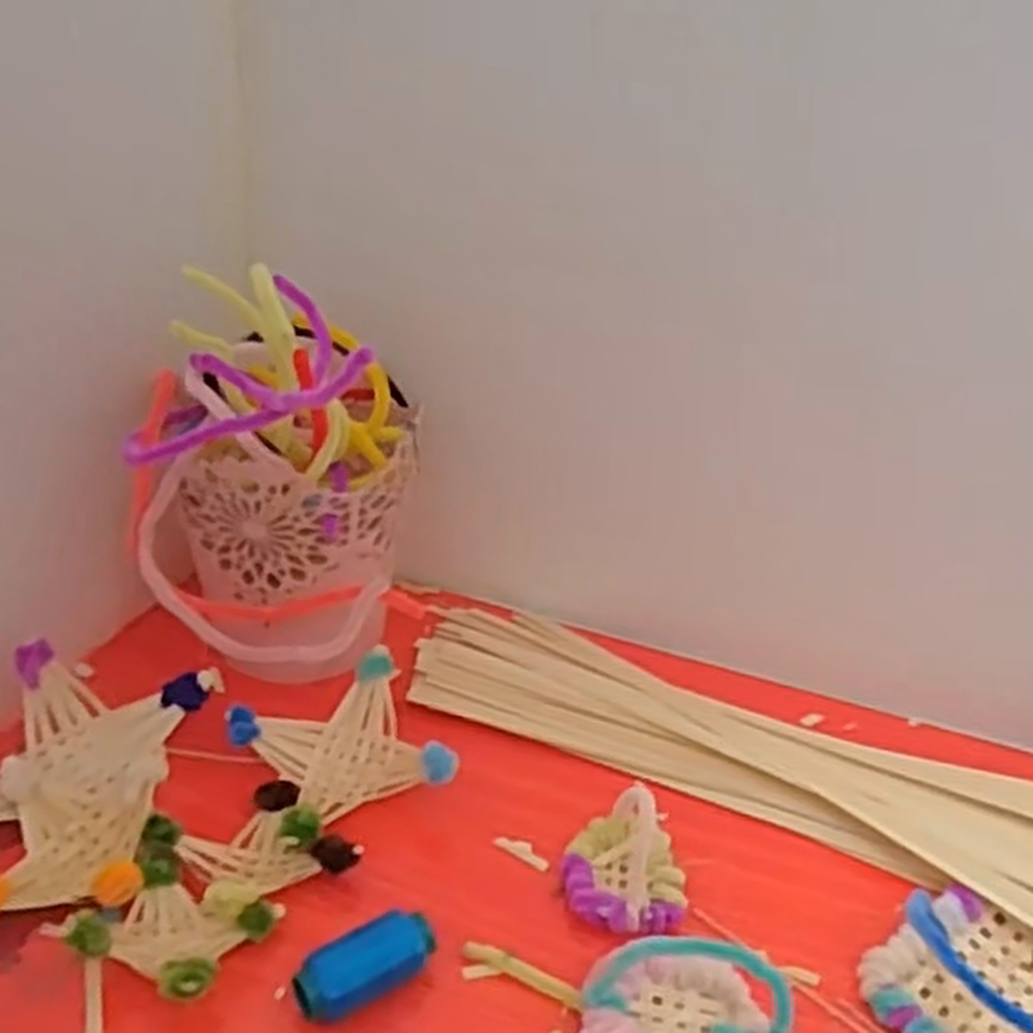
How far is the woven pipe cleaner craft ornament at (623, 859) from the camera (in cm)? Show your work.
Edge pixels: (635, 783), (634, 935)
Actual size: about 6.6 cm
Apparent size = sqrt((635 - 634)^2 + (935 - 783)^2) = 152 px
Focal length: about 1090 px
Depth = focal length * actual size / apparent size = 1090 * 6.6 / 152 = 47.3 cm
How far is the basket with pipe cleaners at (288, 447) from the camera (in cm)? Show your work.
Edge pixels: (265, 266), (267, 680)
Actual size: about 20.0 cm
Apparent size = sqrt((267 - 265)^2 + (680 - 266)^2) = 414 px
Depth = focal length * actual size / apparent size = 1090 * 20.0 / 414 = 52.7 cm
